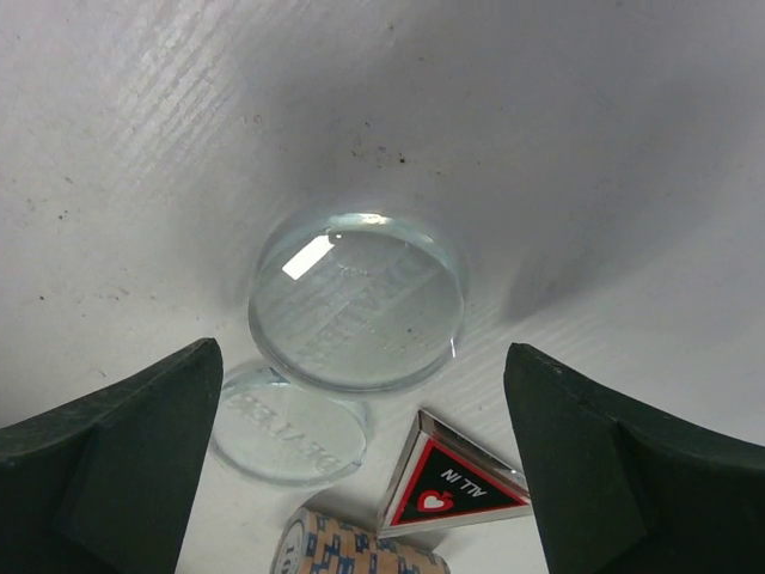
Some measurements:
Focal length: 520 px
The gap between the jaw tips and the red-black triangle is about 8.3cm.
